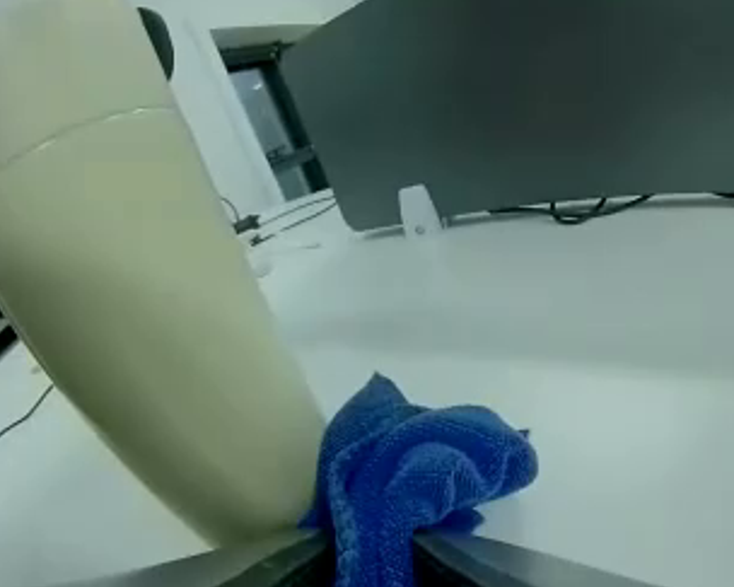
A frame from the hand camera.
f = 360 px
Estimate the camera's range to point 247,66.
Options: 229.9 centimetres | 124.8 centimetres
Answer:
229.9 centimetres
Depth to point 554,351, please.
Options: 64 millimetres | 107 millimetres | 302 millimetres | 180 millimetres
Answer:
180 millimetres
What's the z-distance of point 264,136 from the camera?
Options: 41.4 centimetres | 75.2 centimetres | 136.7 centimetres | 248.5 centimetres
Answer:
248.5 centimetres
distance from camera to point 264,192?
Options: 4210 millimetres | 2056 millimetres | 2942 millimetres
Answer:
2056 millimetres
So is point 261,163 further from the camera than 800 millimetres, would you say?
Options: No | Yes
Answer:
Yes
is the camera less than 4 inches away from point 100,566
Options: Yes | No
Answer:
No
